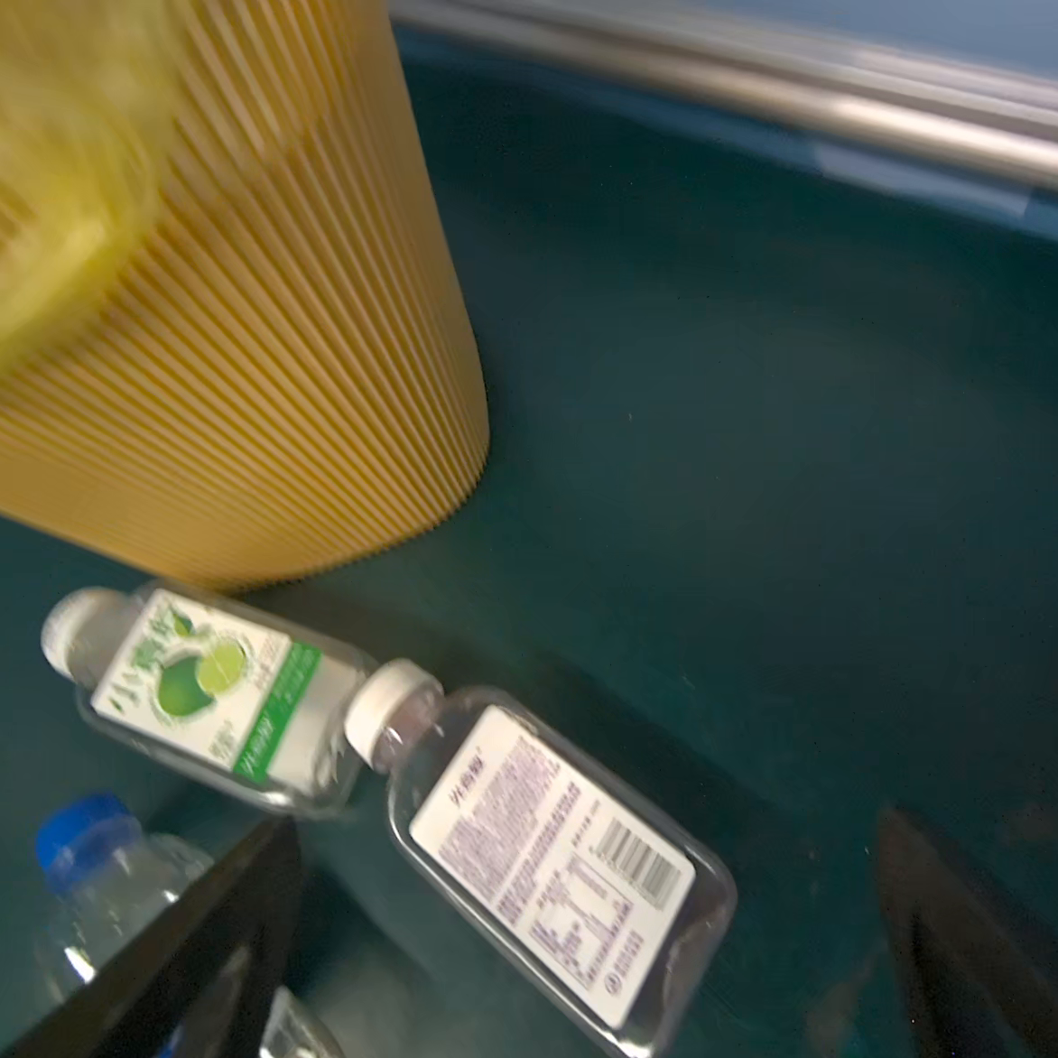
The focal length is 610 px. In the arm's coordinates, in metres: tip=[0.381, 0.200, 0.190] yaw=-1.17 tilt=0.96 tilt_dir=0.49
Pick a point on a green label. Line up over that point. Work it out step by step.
Green label: pixel (300, 663)
Where the gripper would land: (611, 843)
Gap right in the picture ≈ -0.132 m
Gap up in the picture ≈ 0.066 m
Picture right, in the arm's axes = (cos(yaw), sin(yaw)) = (cos(-1.17), sin(-1.17)) = (0.390, -0.921)
Picture up, in the arm's axes = (-sin(yaw), cos(yaw)) = (0.921, 0.390)
Move = gap right × picture right + gap up × picture up = -0.132 × (0.390, -0.921) + 0.066 × (0.921, 0.390) = (0.009, 0.147) m
Target = tip + move = (0.381, 0.200) + (0.009, 0.147) = (0.390, 0.347) m
Distance to move = √(0.009² + 0.147²) = 0.147 m
Already lined up (within 0.02 m)? 0.147 ≥ 0.02, so no
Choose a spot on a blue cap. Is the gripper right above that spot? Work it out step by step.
Blue cap: pixel (101, 806)
Where the gripper would land: (611, 843)
Gap right in the picture ≈ -0.211 m
Gap up in the picture ≈ 0.014 m
Picture right, in the arm's axes = (cos(yaw), sin(yaw)) = (cos(-1.17), sin(-1.17)) = (0.390, -0.921)
Picture up, in the arm's axes = (-sin(yaw), cos(yaw)) = (0.921, 0.390)
Move = gap right × picture right + gap up × picture up = -0.211 × (0.390, -0.921) + 0.014 × (0.921, 0.390) = (-0.069, 0.200) m
Target = tip + move = (0.381, 0.200) + (-0.069, 0.200) = (0.312, 0.400) m
Distance to move = √((-0.069)² + 0.200²) = 0.212 m
Lined up (within 0.02 m)? 0.212 ≥ 0.02, so no
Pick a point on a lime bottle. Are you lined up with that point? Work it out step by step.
Lime bottle: pixel (215, 686)
Where the gripper would land: (611, 843)
Gap right in the picture ≈ -0.171 m
Gap up in the picture ≈ 0.058 m
Picture right, in the arm's axes = (cos(yaw), sin(yaw)) = (cos(-1.17), sin(-1.17)) = (0.390, -0.921)
Picture up, in the arm's axes = (-sin(yaw), cos(yaw)) = (0.921, 0.390)
Move = gap right × picture right + gap up × picture up = -0.171 × (0.390, -0.921) + 0.058 × (0.921, 0.390) = (-0.013, 0.180) m
Target = tip + move = (0.381, 0.200) + (-0.013, 0.180) = (0.368, 0.380) m
Distance to move = √((-0.013)² + 0.180²) = 0.180 m
Lined up (within 0.02 m)? 0.180 ≥ 0.02, so no
